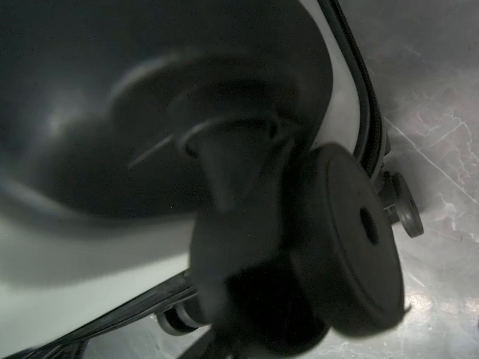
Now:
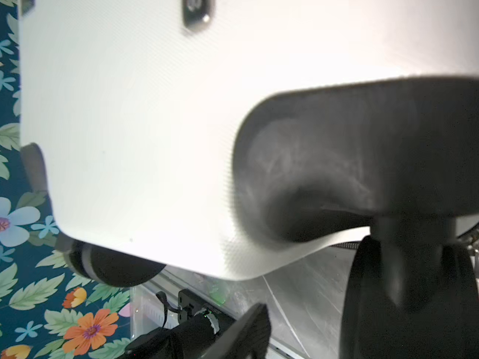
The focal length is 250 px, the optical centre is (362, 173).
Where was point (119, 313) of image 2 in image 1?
out of view
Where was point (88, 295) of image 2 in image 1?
out of view
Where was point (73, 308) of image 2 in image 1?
out of view
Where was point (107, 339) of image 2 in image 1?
out of view
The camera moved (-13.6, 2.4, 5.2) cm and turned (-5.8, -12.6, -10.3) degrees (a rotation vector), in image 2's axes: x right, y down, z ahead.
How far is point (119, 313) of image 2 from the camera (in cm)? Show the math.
In image 1: out of view, so can't triangulate
Depth: about 60.2 cm
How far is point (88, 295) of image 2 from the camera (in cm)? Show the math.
In image 1: out of view, so can't triangulate
Depth: about 55.0 cm
